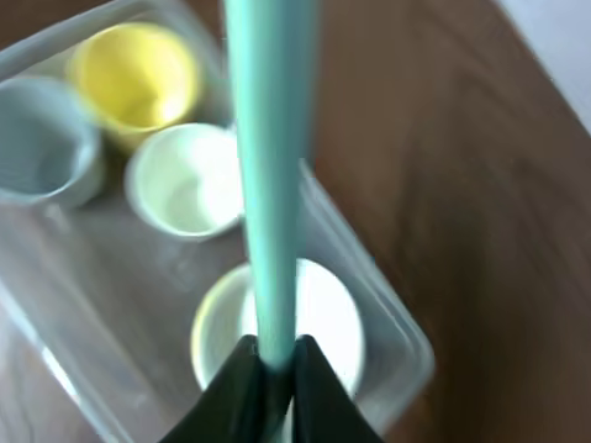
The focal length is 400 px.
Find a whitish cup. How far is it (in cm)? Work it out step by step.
Pixel: (184, 193)
Edge pixels: (184, 125), (184, 237)
Span in the image = 237 − 125 = 112 px
Real span ≈ 7.4 cm
Distance from the camera = focal length × real span / span in the image = 400 × 7.4 / 112 = 26.4 cm
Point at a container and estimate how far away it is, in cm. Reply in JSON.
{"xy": [99, 281], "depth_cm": 32.2}
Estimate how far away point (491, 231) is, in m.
0.40
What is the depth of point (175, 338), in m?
0.33
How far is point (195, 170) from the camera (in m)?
0.26
